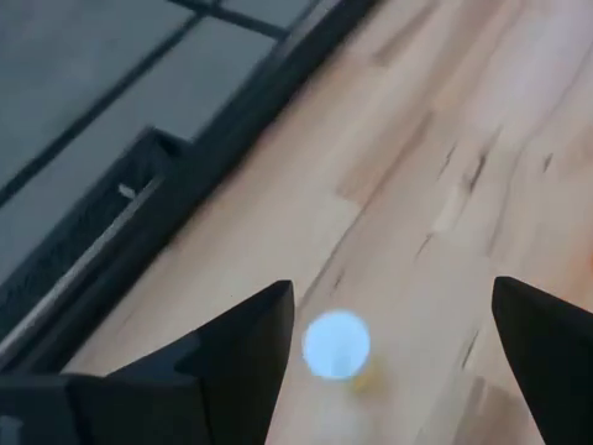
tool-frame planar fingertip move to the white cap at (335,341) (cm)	left: 1.8, then down: 3.9
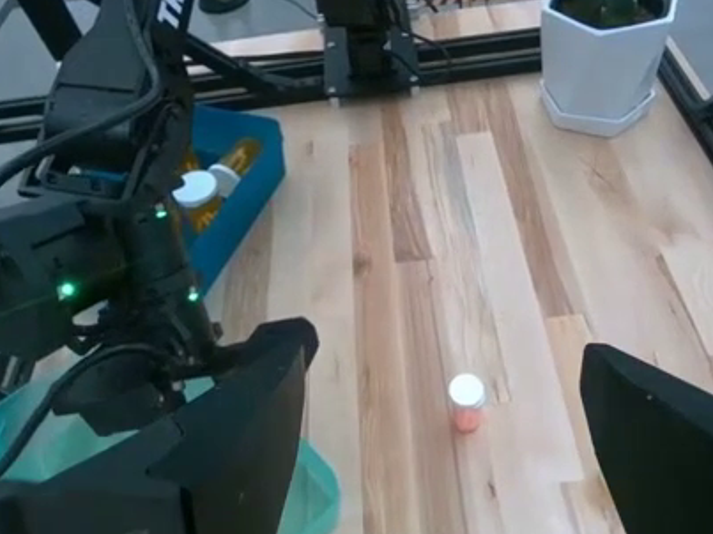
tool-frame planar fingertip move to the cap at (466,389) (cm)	right: 5.3, then down: 19.1
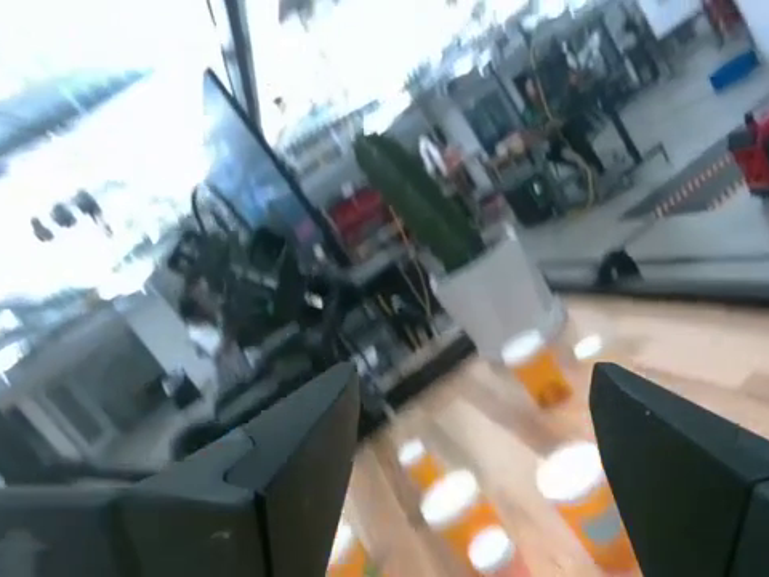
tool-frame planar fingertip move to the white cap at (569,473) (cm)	right: 8.0, then down: 15.9
